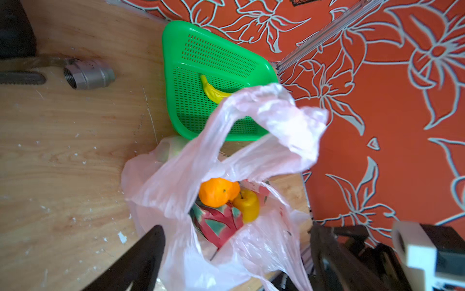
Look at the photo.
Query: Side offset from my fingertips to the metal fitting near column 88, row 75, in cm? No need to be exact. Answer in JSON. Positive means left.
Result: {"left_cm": 25}
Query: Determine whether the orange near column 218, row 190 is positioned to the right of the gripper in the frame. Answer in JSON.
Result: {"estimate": false}
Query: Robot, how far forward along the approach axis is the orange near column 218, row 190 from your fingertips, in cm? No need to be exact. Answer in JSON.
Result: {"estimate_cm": 17}
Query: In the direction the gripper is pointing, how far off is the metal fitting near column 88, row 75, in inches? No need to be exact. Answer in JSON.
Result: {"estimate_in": 9}
